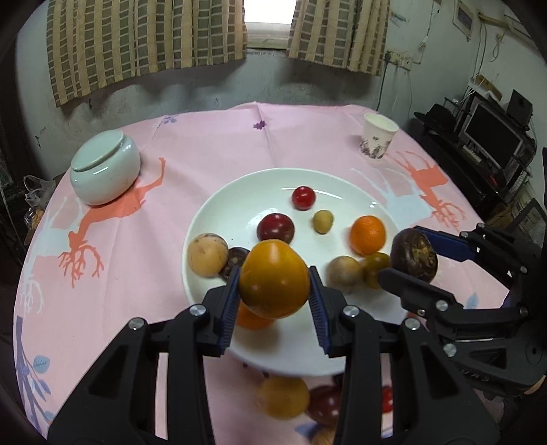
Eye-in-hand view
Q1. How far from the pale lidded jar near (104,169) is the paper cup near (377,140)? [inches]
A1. 18.3 inches

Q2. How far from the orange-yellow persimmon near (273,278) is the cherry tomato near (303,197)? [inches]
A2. 7.2 inches

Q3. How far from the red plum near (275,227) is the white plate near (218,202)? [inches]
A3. 3.2 inches

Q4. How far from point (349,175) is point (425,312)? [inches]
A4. 11.4 inches

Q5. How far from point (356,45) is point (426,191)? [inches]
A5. 26.3 inches

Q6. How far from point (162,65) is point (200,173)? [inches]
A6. 25.5 inches

